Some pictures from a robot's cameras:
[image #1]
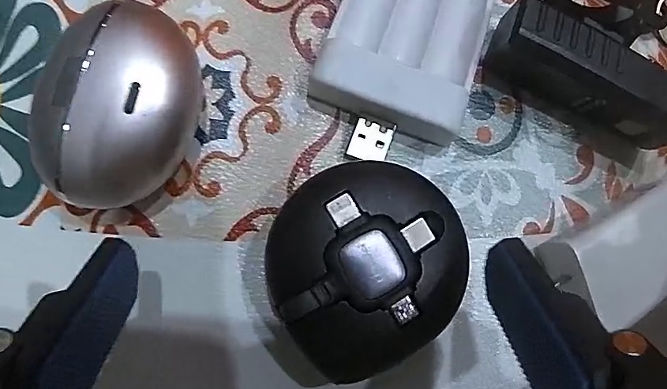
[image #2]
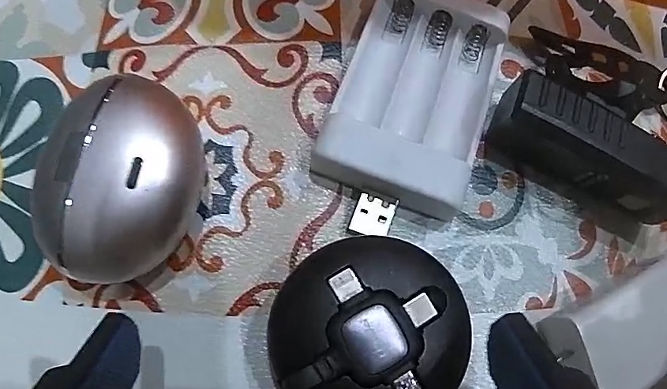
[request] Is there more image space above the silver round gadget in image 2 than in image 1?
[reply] Yes.
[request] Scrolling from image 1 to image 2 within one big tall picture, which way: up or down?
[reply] Up.
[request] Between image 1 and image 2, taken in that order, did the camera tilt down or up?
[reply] Up.
